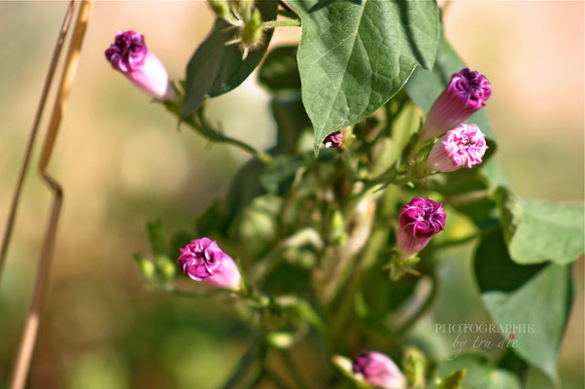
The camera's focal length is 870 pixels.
measured depth of the flower trumpet shape at (457, 103) ... 30 centimetres
the small green leaf at (536, 314) physical width ... 4 centimetres
measured depth of the green stem at (212, 131) ... 35 centimetres
the small green leaf at (536, 314) depth (from camera) ... 37 centimetres
